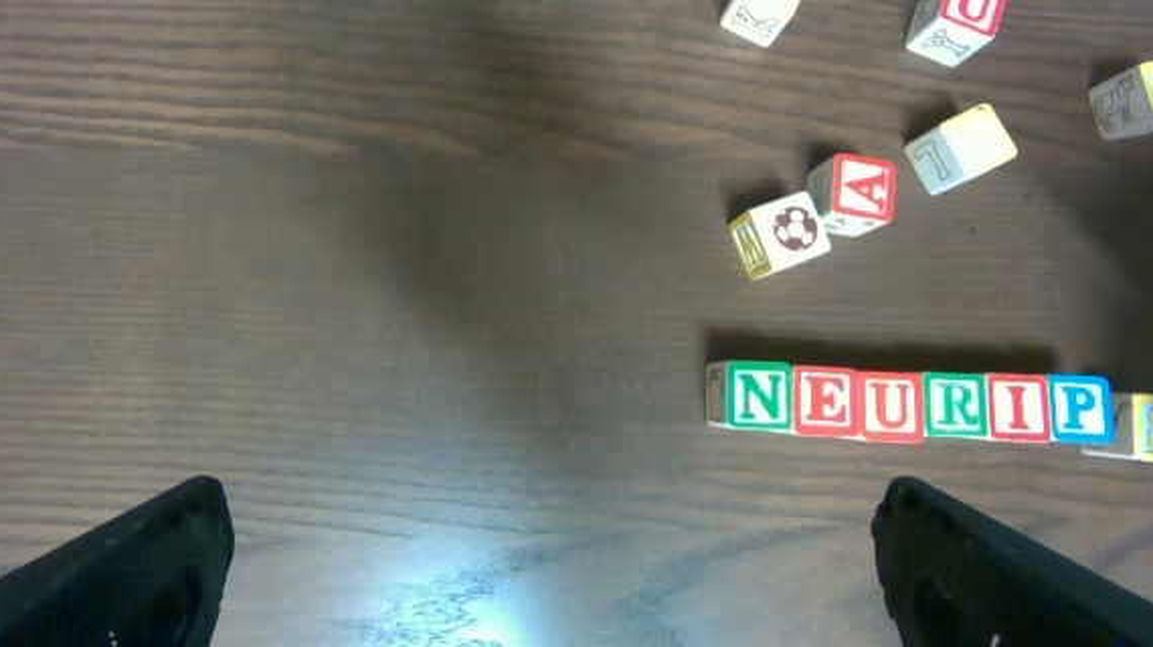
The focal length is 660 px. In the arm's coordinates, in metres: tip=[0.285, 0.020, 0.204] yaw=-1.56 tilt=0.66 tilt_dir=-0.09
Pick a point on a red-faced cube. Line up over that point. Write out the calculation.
Red-faced cube: pixel (854, 180)
Spot straight below the gripper: (506, 446)
Error right in the picture ≈ 0.158 m
Error up in the picture ≈ 0.123 m
Picture right, in the arm's axes = (cos(yaw), sin(yaw)) = (cos(-1.56), sin(-1.56)) = (0.011, -1.000)
Picture up, in the arm's axes = (-sin(yaw), cos(yaw)) = (1.000, 0.011)
Move = error right * picture right + error up * picture up = 0.158 * (0.011, -1.000) + 0.123 * (1.000, 0.011) = (0.125, -0.157) m
New position = tip + move = (0.285, 0.020) + (0.125, -0.157) = (0.410, -0.137) m
Distance to move = sqrt(0.125^2 + (-0.157)^2) = 0.201 m
Lined up already (within 0.02 m)? 0.201 >= 0.02, so no
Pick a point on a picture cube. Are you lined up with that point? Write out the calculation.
Picture cube: pixel (961, 9)
Spot straight below the gripper: (506, 446)
Error right in the picture ≈ 0.220 m
Error up in the picture ≈ 0.216 m
Picture right, in the arm's axes = (cos(yaw), sin(yaw)) = (cos(-1.56), sin(-1.56)) = (0.011, -1.000)
Picture up, in the arm's axes = (-sin(yaw), cos(yaw)) = (1.000, 0.011)
Move = error right * picture right + error up * picture up = 0.220 * (0.011, -1.000) + 0.216 * (1.000, 0.011) = (0.218, -0.218) m
New position = tip + move = (0.285, 0.020) + (0.218, -0.218) = (0.503, -0.198) m
Distance to move = sqrt(0.218^2 + (-0.218)^2) = 0.308 m
Lined up (within 0.02 m)? 0.308 >= 0.02, so no
